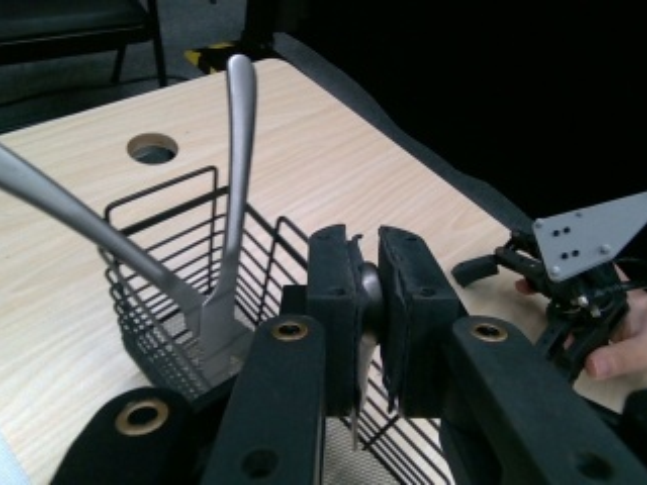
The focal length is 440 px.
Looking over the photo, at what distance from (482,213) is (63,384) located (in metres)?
0.42

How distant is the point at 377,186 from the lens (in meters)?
0.48

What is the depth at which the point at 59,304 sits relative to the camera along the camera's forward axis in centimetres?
32.2

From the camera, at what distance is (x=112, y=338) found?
0.32m

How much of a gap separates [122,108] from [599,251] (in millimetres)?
467

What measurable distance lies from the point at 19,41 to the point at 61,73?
25.55 inches

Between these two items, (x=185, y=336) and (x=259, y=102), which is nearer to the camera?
(x=185, y=336)

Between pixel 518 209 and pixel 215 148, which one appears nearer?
pixel 215 148

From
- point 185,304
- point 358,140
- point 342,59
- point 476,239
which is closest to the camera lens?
point 185,304

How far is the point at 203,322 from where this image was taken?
0.24m

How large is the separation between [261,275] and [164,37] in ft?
5.69

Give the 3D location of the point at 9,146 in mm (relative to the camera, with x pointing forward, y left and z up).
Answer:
(406, 293, 90)

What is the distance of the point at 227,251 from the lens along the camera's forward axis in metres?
0.24

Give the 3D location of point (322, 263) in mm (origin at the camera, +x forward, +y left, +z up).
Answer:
(91, 0, -4)

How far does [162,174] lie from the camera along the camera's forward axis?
1.395 ft

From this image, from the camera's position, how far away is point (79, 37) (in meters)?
0.94

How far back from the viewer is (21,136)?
417 mm
